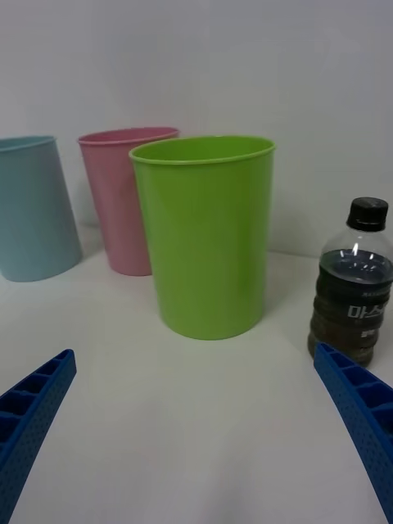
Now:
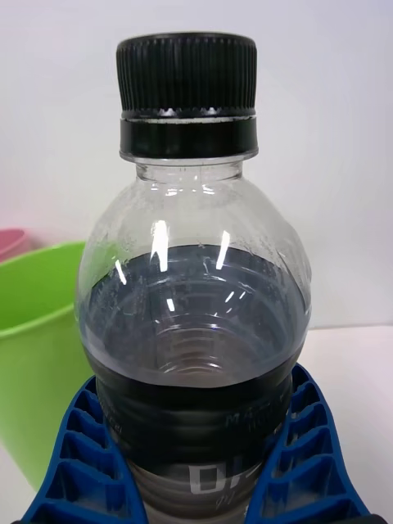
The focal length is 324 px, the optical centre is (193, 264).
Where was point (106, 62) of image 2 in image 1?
out of view
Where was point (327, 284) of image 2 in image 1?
out of view
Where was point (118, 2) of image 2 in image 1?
out of view
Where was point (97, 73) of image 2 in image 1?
out of view
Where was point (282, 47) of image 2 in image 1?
out of view
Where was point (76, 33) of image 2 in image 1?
out of view
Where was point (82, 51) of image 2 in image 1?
out of view
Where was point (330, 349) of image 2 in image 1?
out of view
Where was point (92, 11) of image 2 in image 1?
out of view
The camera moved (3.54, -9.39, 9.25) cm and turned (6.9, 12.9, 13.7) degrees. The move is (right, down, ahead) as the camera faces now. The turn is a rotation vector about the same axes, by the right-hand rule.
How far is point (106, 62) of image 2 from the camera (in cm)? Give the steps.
Same point in image 1: out of view, so can't triangulate
Estimated depth ≈ 36.2 cm
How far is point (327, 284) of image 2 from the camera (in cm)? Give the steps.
Same point in image 1: out of view, so can't triangulate
Estimated depth ≈ 46.2 cm
